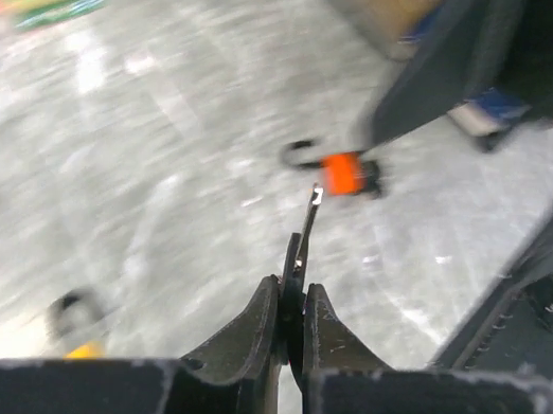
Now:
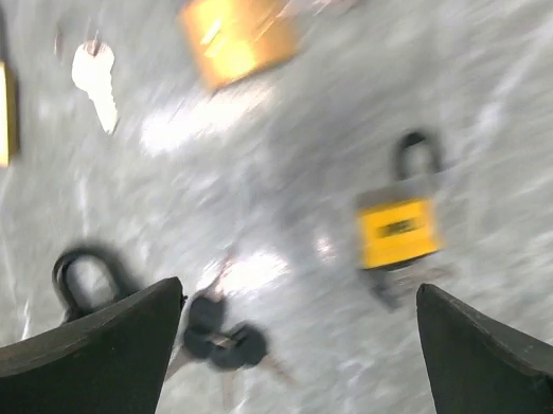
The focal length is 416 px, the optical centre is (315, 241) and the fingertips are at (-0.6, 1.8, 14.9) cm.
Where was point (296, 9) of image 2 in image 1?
out of view
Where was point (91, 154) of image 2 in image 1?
out of view
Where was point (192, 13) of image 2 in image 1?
out of view
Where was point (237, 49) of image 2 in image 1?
out of view
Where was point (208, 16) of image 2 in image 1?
out of view
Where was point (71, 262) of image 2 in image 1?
out of view
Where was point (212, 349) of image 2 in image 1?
out of view
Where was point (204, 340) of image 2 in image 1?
out of view
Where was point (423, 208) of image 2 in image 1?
[94, 350]
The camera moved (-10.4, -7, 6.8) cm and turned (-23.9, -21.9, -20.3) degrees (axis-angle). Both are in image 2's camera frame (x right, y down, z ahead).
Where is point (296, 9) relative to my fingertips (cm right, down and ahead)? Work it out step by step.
Same point in image 1: out of view, so can't triangulate
Depth ≈ 24.2 cm
Right of the camera ≈ -1.1 cm
Down from the camera ≈ -13.7 cm
Offset = (right, down, depth) - fingertips = (-1.1, -13.7, 24.2) - (-0.6, 1.8, 14.9) = (-0.5, -15.5, 9.3) cm
Between the fingers? no
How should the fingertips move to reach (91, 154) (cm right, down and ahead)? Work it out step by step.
Same point in image 1: out of view, so can't triangulate
Depth ≈ 25.3 cm
Right of the camera ≈ -13.8 cm
Down from the camera ≈ -5.4 cm
Offset = (right, down, depth) - fingertips = (-13.8, -5.4, 25.3) - (-0.6, 1.8, 14.9) = (-13.2, -7.2, 10.4) cm
Between the fingers? no
